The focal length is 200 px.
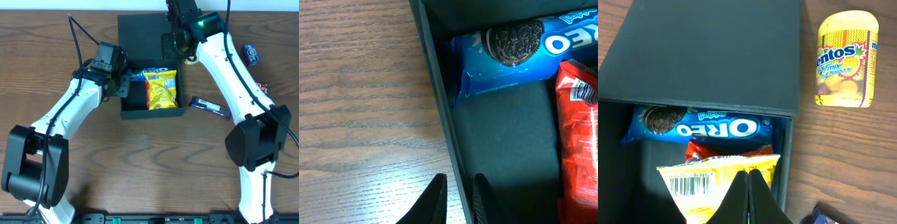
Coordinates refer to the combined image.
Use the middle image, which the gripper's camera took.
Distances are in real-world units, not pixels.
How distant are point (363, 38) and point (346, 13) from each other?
0.02 meters

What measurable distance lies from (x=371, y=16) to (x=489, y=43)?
10.5cm

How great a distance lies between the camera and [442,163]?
0.17m

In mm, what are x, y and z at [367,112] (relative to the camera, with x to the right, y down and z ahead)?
(-66, 0, 169)

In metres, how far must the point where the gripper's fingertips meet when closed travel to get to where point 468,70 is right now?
0.07

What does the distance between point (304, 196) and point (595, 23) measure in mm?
253

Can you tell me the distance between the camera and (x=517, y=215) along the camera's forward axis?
0.554ft

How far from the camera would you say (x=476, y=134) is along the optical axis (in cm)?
16.7

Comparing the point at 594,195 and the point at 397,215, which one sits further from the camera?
the point at 397,215

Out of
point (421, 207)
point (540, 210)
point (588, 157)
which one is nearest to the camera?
point (421, 207)

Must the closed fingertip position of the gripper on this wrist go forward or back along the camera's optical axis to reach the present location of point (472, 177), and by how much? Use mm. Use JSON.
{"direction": "forward", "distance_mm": 72}

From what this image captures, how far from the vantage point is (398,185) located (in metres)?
0.17

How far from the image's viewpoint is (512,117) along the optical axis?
0.17 m

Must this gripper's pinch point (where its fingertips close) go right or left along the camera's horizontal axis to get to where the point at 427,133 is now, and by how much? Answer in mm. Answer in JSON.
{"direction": "left", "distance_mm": 21}

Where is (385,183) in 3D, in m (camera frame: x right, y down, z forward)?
(-0.052, 0.059, 0.170)

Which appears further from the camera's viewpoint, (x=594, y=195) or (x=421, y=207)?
(x=594, y=195)

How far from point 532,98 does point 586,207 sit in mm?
88

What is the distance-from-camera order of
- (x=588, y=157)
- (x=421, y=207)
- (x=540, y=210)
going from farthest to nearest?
(x=540, y=210)
(x=588, y=157)
(x=421, y=207)

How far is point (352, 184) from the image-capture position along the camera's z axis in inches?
6.66

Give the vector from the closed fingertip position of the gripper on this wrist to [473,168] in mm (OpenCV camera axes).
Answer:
(17, 13, 72)

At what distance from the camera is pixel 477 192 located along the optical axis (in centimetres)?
7.6

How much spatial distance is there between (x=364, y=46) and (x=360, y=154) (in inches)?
3.49

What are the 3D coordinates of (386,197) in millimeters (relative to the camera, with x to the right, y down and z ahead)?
(-52, 71, 170)

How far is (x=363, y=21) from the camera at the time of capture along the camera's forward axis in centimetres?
16.9

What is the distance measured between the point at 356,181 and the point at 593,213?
0.18 meters

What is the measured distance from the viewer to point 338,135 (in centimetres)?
16.8

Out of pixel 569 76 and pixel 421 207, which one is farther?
pixel 569 76
